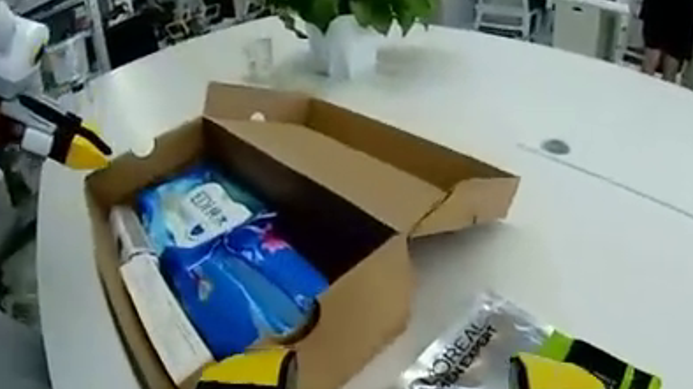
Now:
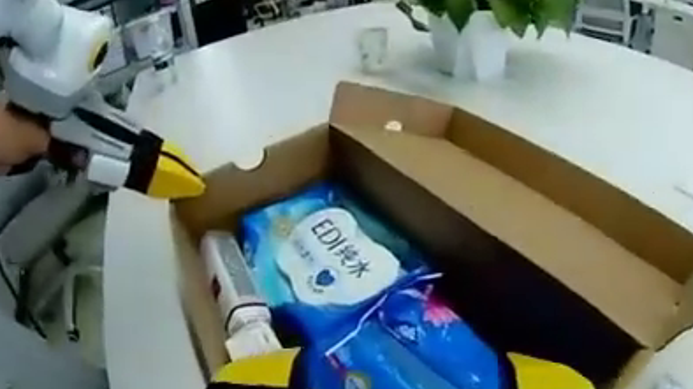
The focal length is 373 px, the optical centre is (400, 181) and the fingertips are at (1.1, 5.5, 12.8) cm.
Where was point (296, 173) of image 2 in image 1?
[179, 157]
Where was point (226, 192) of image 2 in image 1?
[126, 174]
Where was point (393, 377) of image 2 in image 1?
[229, 279]
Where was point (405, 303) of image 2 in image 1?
[247, 235]
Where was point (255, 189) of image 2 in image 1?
[149, 172]
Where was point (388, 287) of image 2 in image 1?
[236, 225]
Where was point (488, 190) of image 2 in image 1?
[320, 153]
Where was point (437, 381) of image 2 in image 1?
[259, 279]
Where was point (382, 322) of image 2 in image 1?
[227, 247]
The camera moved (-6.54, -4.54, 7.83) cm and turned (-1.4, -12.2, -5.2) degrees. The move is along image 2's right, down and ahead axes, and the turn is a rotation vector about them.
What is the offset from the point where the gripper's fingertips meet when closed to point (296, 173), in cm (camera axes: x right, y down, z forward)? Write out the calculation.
Same point in image 1: (179, 157)
Lens distortion: too large to triangulate
Depth ~ 31.8 cm
Right of the camera ~ -9.2 cm
Down from the camera ~ -0.7 cm
Offset = (right, down, depth) - fingertips = (-9.2, -0.7, 31.8) - (1.1, 5.5, 12.8) = (-10.3, -6.2, 19.0) cm
Is that point where the fingertips would close? no
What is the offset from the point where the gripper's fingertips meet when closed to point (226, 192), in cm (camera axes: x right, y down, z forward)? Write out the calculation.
Same point in image 1: (126, 174)
Lens distortion: too large to triangulate
Depth ~ 28.4 cm
Right of the camera ~ -14.5 cm
Down from the camera ~ 0.9 cm
Offset = (right, down, depth) - fingertips = (-14.5, 0.9, 28.4) - (1.1, 5.5, 12.8) = (-15.6, -4.6, 15.6) cm
Is that point where the fingertips would close? no
